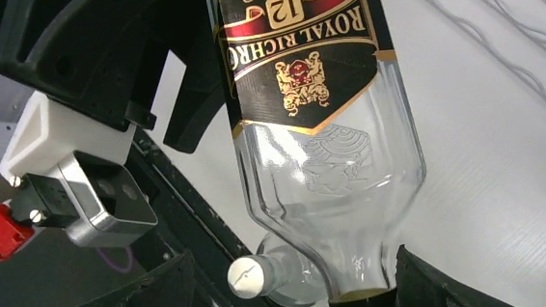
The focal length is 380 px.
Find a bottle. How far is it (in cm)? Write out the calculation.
Pixel: (331, 162)
Opposite edges: (250, 213), (424, 179)
Size in the image = sqrt((424 - 250)^2 + (213 - 179)^2) = 177 px
Actual size: about 6.7 cm
Distance from the camera = focal length * actual size / size in the image = 380 * 6.7 / 177 = 14.4 cm
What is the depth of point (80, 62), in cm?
13.4
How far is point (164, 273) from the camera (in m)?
0.118
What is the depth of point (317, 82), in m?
0.133
